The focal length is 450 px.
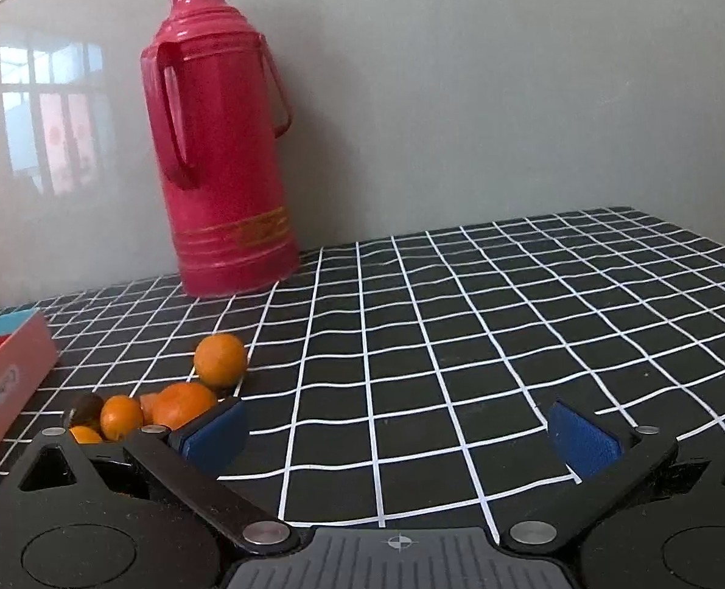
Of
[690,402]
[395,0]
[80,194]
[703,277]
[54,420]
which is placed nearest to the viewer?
[690,402]

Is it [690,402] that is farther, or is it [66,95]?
[66,95]

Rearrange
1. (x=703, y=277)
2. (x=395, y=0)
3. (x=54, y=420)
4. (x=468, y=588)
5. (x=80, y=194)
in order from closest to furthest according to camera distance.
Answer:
(x=468, y=588) → (x=54, y=420) → (x=703, y=277) → (x=395, y=0) → (x=80, y=194)

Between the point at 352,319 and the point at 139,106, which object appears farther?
the point at 139,106

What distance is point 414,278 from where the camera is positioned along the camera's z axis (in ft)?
1.489

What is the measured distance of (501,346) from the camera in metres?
0.310

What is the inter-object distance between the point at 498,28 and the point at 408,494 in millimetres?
591

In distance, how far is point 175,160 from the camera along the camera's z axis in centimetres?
40.7

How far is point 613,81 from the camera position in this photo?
0.555 metres

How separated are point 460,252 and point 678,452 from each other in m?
0.449

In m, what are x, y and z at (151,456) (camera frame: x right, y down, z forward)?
(-0.041, 0.031, 0.078)

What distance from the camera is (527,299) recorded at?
37.4 centimetres

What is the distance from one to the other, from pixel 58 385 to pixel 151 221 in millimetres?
318

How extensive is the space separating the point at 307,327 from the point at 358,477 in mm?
189

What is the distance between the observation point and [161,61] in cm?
37.1

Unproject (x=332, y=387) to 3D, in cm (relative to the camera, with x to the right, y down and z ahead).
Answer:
(-2.0, 6.1, 29.5)

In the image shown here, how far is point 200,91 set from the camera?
408 mm

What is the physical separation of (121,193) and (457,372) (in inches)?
21.45

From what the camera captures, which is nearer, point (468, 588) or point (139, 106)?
point (468, 588)

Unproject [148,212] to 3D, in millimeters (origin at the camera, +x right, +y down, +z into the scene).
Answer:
(-310, -117, 596)

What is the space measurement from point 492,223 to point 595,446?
1.796 ft

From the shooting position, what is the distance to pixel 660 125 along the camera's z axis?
57.8 cm

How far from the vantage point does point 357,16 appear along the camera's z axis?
0.521 metres
